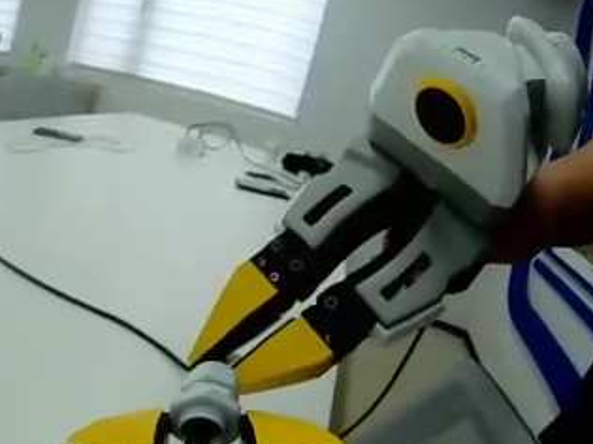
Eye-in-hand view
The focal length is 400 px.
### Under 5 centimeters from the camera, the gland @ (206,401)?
Nope

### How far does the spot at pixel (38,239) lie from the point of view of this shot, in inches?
About 19.8 inches

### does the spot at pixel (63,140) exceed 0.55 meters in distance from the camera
Yep

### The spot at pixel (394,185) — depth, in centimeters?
About 18.2 centimeters

